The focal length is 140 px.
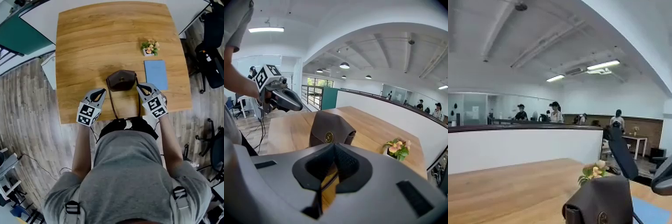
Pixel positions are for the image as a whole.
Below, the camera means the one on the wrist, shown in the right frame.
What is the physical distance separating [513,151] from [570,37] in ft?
13.930

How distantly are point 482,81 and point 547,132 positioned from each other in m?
5.975

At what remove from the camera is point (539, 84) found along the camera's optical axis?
276.82 inches

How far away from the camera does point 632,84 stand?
4722 mm

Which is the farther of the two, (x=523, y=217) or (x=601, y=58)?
(x=601, y=58)

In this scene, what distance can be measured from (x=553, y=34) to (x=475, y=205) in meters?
4.652

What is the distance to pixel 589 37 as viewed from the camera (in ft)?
13.020

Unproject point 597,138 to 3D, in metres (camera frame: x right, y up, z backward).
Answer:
(0.363, -0.250, -1.325)

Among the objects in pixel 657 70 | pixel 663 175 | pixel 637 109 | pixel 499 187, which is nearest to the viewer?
pixel 663 175

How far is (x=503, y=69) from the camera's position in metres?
6.340

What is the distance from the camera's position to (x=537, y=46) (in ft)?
16.094

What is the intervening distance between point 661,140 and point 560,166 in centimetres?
405.3

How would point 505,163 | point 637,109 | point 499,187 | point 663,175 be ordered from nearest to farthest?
point 663,175 < point 499,187 < point 505,163 < point 637,109

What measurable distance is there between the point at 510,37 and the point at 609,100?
158.48 inches

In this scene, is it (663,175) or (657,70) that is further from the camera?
(657,70)

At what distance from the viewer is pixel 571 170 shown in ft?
2.562

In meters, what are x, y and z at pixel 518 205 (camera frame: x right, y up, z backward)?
(-0.159, -0.302, -0.402)

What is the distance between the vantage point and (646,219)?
27.5 centimetres

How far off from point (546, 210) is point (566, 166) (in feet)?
1.624

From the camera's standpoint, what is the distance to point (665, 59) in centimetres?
276.5

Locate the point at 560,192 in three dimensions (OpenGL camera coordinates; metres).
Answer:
(-0.011, -0.320, -0.503)

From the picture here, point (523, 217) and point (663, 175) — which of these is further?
point (523, 217)

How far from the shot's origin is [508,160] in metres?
0.843
